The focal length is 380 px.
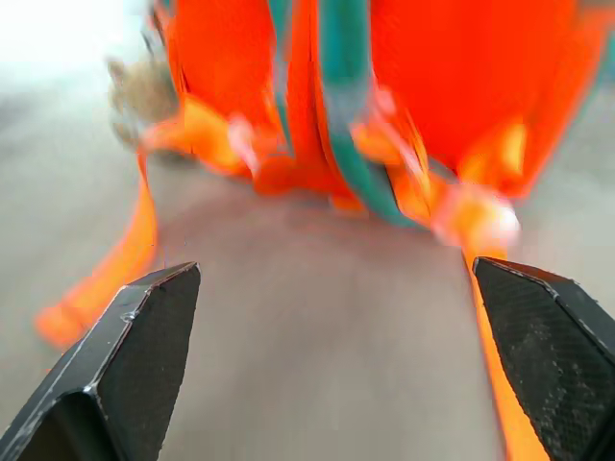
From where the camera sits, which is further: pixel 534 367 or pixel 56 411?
pixel 534 367

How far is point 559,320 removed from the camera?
0.226 ft

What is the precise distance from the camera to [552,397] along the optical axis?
71mm

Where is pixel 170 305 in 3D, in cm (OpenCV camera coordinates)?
(-2.9, 1.7, 8.3)

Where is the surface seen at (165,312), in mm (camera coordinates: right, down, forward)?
(-29, 18, 80)

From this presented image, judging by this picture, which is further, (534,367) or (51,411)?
(534,367)

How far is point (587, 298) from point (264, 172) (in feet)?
0.601

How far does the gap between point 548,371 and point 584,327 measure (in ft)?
0.045

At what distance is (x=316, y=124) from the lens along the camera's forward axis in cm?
18.3

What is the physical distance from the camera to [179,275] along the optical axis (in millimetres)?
89

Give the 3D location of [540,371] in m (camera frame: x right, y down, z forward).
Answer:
(0.047, 0.028, 0.074)

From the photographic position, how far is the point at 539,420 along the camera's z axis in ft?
0.245

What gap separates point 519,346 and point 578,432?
0.020 meters

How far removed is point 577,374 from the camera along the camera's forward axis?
65mm

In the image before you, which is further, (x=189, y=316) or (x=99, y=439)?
(x=189, y=316)

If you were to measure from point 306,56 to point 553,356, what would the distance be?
0.139 meters

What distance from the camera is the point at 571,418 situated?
0.066 metres

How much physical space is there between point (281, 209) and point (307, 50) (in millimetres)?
110

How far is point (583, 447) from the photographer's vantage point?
64mm

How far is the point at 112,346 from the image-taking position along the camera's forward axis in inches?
2.45
